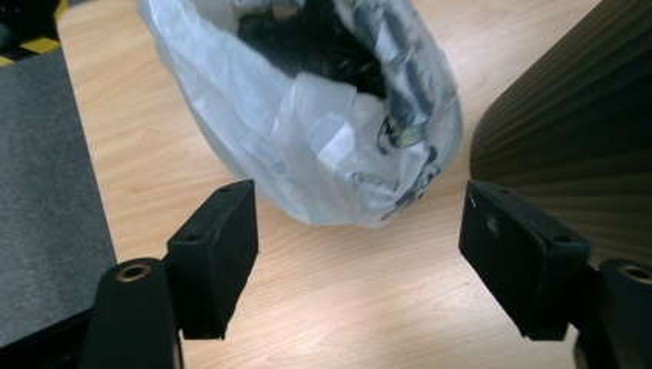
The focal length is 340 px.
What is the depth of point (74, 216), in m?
1.043
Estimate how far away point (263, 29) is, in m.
0.314
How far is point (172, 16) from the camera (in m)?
0.203
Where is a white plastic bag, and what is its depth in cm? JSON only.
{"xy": [343, 151], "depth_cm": 18.5}
